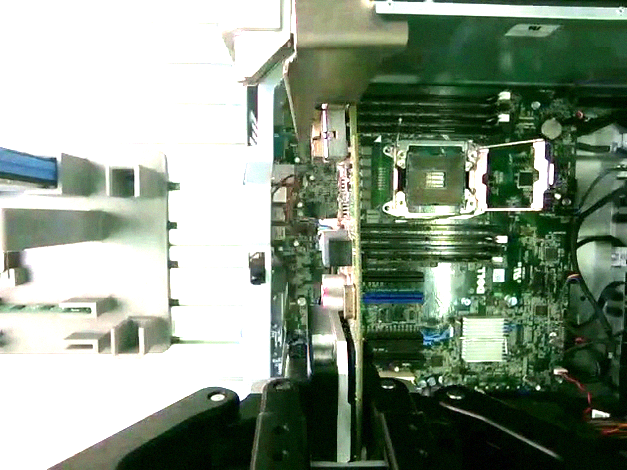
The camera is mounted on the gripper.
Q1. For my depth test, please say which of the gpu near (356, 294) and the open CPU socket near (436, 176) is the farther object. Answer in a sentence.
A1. The open CPU socket lies farther out.

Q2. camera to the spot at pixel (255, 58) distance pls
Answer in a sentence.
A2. The spot at pixel (255, 58) sits about 0.224 m away.

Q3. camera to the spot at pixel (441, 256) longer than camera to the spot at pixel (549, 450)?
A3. yes

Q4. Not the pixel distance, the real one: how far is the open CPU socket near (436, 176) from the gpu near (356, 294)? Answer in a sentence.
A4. The distance is about 0.284 m.

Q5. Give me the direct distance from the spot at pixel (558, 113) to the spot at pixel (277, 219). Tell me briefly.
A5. roughly 0.296 m

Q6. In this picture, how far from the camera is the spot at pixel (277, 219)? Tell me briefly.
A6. Somewhere near 0.360 m.

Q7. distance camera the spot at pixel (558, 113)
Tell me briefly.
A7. Maybe 0.376 m.

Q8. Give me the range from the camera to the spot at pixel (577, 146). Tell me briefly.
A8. Roughly 0.383 m.

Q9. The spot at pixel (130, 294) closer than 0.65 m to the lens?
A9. yes

